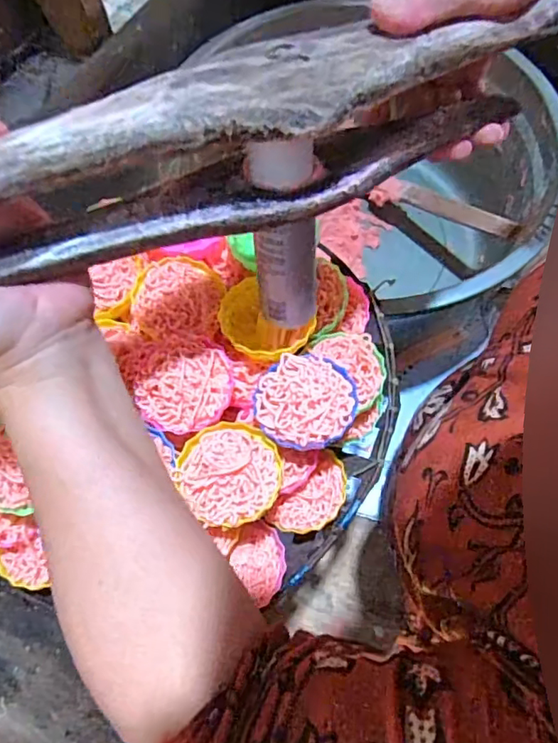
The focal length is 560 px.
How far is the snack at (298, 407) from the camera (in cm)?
32.9
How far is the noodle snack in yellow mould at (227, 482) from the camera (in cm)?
31.8
